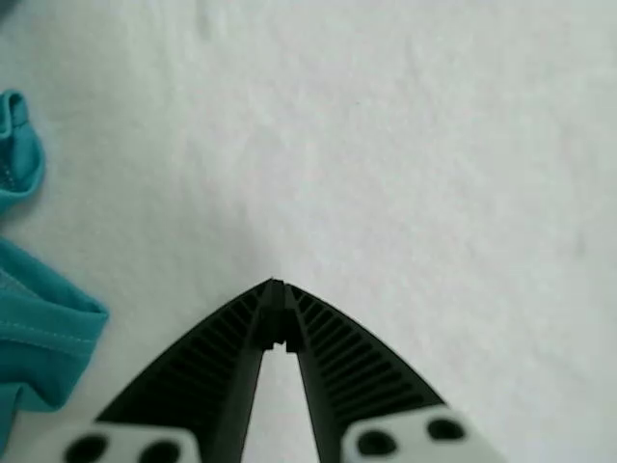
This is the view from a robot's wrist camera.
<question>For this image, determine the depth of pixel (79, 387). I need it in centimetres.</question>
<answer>16.0 centimetres.</answer>
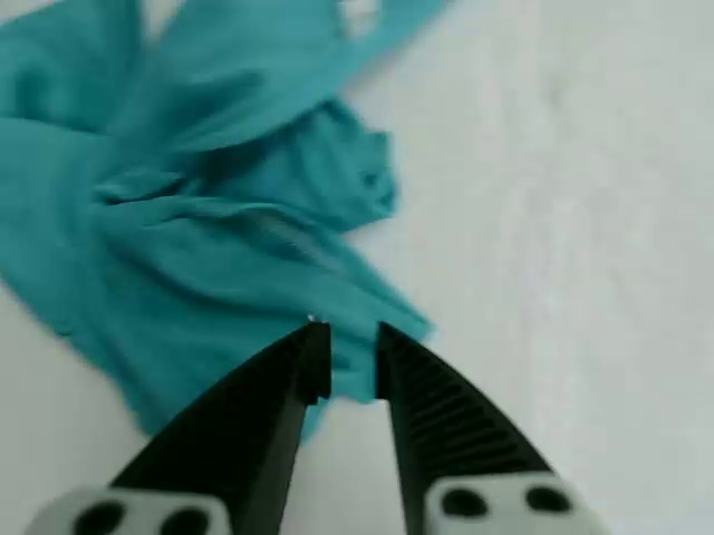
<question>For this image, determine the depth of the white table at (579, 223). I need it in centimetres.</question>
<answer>19.0 centimetres.</answer>
